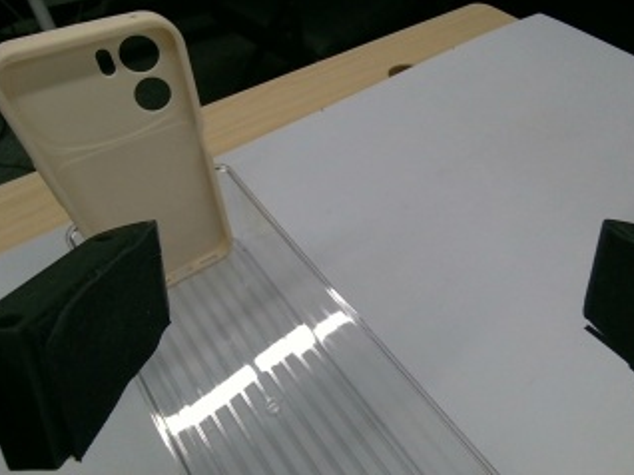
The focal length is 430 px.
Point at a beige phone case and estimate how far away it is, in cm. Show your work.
Location: (88, 80)
Edges: (40, 173), (200, 135)
Size in pixels = √((200 − 40)² + (173 − 135)²) = 164 px
Actual size ≈ 8.0 cm
Distance from the camera = focal length × actual size / size in pixels = 430 × 8.0 / 164 = 21.0 cm
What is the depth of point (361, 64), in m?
0.527
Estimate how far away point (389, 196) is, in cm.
36.6
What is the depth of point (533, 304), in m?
0.310
